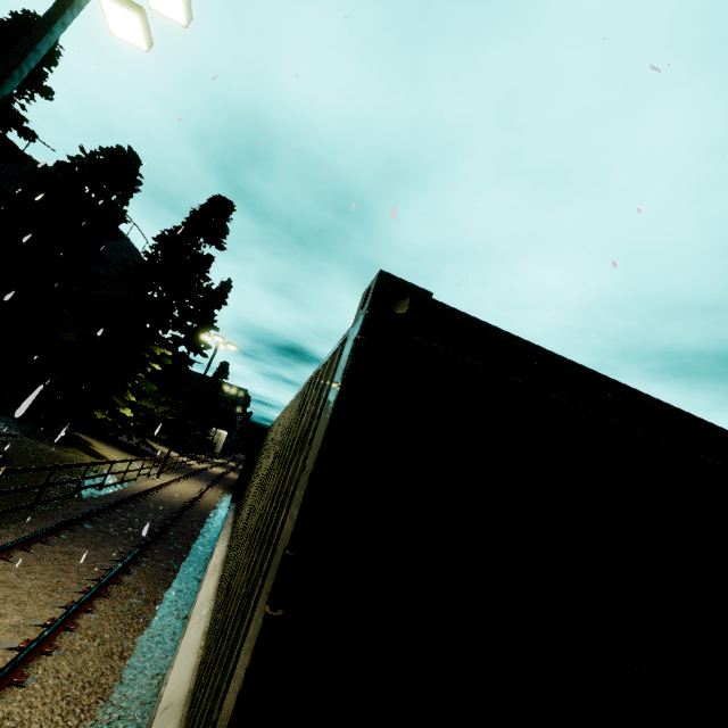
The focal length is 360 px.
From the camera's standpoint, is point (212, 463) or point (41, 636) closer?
point (41, 636)

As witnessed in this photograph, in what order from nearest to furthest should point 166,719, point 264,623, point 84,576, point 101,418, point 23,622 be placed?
1. point 264,623
2. point 166,719
3. point 23,622
4. point 84,576
5. point 101,418

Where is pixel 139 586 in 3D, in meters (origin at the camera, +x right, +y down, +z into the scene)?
(-4.88, 4.83, 7.91)

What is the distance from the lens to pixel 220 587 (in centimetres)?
437

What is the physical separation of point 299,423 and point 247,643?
61.3 inches

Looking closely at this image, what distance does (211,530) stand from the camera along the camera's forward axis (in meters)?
14.7

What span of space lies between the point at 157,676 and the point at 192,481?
2411cm

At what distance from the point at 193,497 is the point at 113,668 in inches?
651

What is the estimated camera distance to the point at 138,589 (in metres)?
7.75

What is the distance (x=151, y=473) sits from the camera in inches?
931

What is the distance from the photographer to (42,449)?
1609 centimetres

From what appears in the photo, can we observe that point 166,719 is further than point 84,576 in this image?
No

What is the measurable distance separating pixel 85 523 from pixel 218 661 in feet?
39.1

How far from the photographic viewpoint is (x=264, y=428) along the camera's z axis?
1395 centimetres

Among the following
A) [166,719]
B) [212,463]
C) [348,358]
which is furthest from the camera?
[212,463]

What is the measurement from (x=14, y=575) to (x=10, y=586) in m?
0.50

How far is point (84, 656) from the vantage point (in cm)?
525

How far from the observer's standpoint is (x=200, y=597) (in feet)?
14.9

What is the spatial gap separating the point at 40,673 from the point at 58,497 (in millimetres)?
9816

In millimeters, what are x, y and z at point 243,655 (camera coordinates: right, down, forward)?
(-352, 856, 1067)

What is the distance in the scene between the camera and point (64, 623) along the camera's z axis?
5.68 meters

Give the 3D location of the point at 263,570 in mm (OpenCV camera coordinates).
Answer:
(-455, 933, 1645)

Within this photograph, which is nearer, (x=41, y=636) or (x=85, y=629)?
(x=41, y=636)
